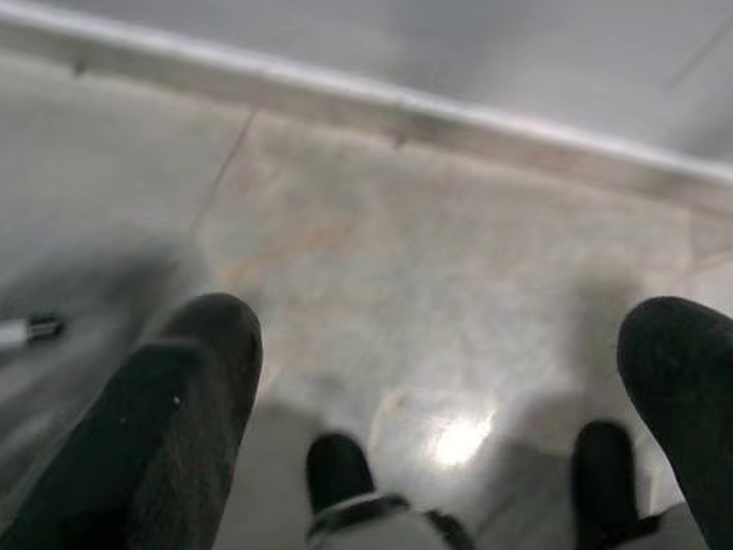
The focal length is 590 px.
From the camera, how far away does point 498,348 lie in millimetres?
671

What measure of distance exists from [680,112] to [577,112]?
9.5 cm

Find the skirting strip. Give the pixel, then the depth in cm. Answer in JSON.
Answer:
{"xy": [369, 95], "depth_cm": 61.9}

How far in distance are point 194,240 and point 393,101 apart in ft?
0.921

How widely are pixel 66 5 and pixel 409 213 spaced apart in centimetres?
42.5

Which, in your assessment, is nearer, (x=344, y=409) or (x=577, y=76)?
(x=577, y=76)

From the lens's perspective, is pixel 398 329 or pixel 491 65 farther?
pixel 398 329

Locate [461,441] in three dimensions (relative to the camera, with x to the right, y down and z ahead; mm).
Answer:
(108, 188, 653)

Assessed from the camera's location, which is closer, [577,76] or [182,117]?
[577,76]

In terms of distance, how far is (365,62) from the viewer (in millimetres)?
576

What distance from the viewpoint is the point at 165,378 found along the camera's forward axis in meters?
0.071

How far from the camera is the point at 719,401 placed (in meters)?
0.072

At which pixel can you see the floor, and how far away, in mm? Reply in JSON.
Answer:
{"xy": [410, 318], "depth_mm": 677}

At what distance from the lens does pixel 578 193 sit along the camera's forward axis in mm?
702

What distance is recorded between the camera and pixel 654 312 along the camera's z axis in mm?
94

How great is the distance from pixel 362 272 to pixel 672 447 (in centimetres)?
60.3

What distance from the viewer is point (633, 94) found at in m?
0.521

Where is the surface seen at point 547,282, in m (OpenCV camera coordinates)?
(0.217, 0.008, 0.684)

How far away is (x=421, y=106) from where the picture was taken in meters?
0.617
